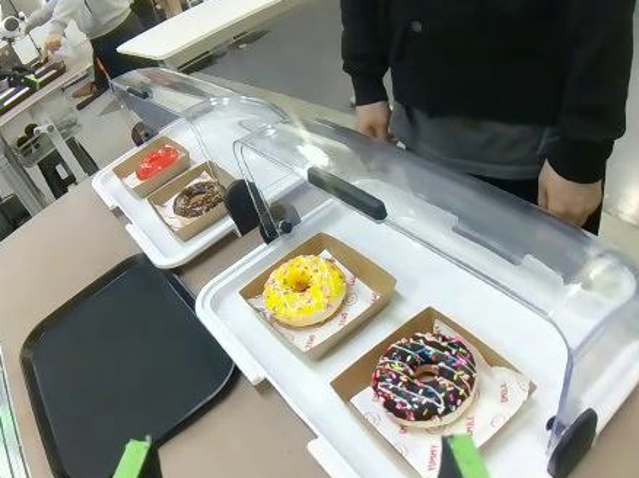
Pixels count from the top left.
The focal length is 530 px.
Question: Compare the depth of the black tray @ (121, 363) and the donut @ (426, 373); which is closer to the camera?
Answer: That's the donut.

Question: Find the distance between the small brown cardboard holder @ (371, 290) and the camera. In cm, please.
Answer: Maybe 57.3 centimetres.

Question: To pick up the donut @ (426, 373), how wide is it across in cm?
Answer: 9.2 centimetres wide.

